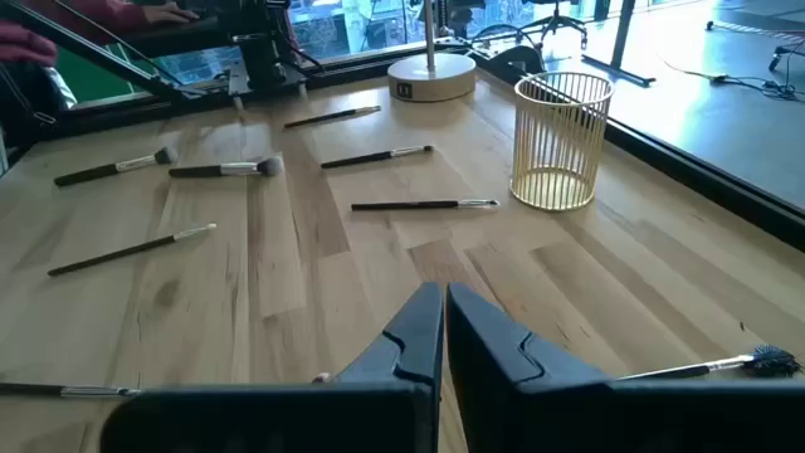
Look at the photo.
What is the lateral distance, with direction, from the gripper tips to the dark-handled brush at 772,363? Right 19.6cm
How far ahead of your fingertips is the dark-handled brush at 772,363, counting only the way the gripper faces? 9.3cm
Using the camera on the wrist, should the hand be nudged up or down to point right at the dark-handled brush at 772,363? Down
